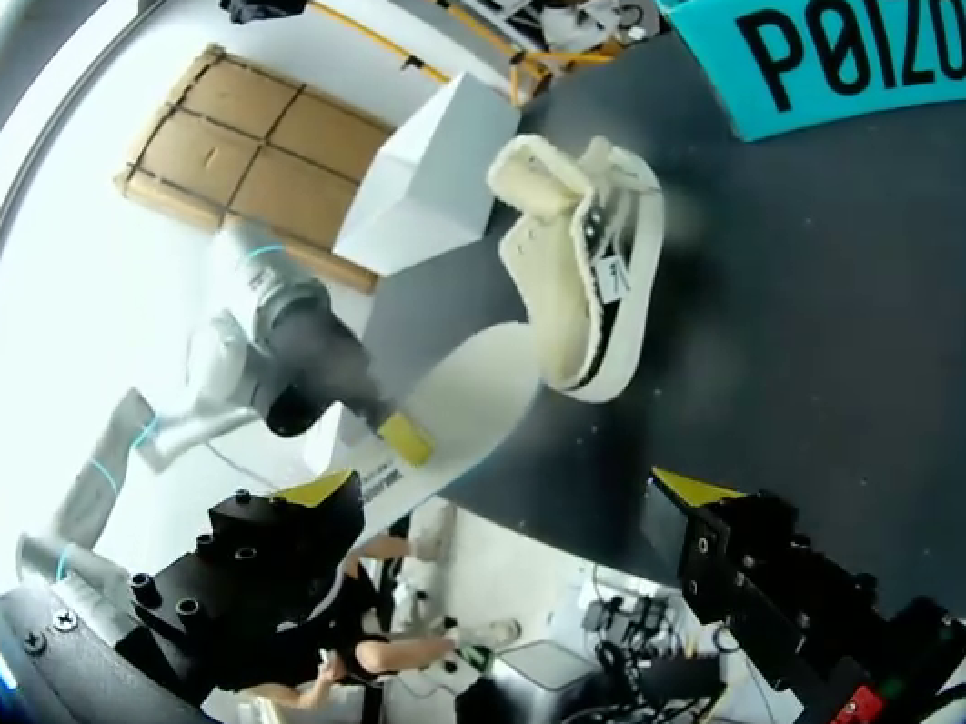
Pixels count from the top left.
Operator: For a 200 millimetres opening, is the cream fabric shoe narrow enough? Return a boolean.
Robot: True
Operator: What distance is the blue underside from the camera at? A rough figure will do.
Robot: The blue underside lies at roughly 303 millimetres from the camera.
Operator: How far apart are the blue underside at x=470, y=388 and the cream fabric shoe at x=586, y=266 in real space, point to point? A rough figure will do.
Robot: The actual distance between the blue underside and the cream fabric shoe is close to 129 millimetres.
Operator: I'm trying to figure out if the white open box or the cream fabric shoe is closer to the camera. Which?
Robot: Weighing the white open box against the cream fabric shoe for camera distance, the nearer is the cream fabric shoe.
